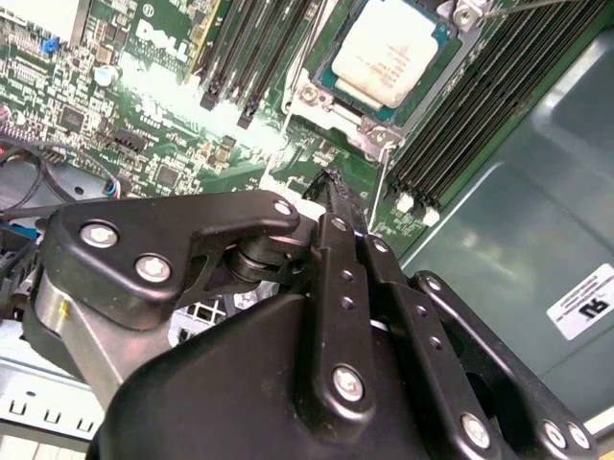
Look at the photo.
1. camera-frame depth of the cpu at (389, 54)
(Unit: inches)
7.5 inches
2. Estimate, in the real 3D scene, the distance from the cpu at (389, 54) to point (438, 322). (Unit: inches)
5.7 inches
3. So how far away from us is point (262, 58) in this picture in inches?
7.6 inches
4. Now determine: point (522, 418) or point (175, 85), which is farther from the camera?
Point (175, 85)
